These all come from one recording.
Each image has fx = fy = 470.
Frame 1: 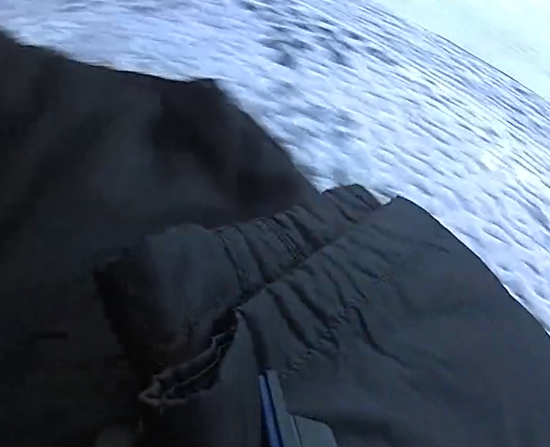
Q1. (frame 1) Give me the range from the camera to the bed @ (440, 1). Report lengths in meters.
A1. 0.663 meters

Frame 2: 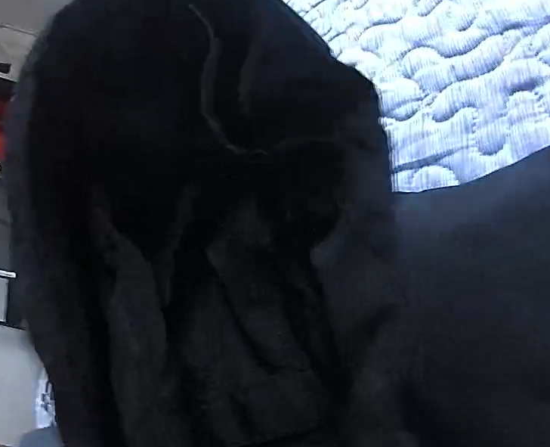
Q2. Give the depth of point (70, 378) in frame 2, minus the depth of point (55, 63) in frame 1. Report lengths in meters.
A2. -0.215 meters

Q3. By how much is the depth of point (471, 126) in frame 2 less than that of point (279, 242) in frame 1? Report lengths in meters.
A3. 0.044 meters

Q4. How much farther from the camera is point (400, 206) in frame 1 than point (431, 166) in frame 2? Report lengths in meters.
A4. 0.078 meters

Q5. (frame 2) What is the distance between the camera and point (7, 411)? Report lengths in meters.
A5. 1.822 meters

